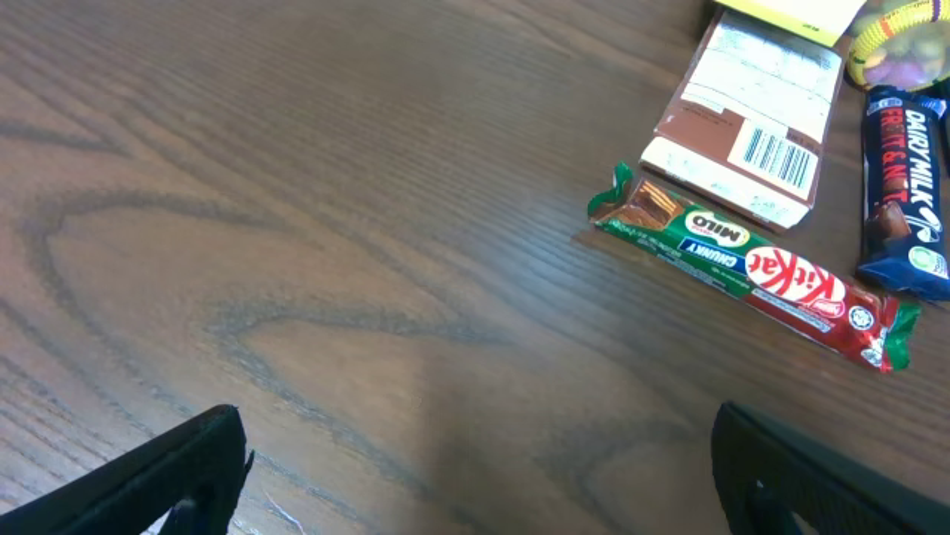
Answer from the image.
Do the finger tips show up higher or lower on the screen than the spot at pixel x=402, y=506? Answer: Higher
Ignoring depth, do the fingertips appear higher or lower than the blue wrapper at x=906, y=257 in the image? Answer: Lower
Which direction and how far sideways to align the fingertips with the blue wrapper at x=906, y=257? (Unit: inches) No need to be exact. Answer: Right by 7 in
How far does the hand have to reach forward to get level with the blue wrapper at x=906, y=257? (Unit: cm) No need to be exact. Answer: 12 cm
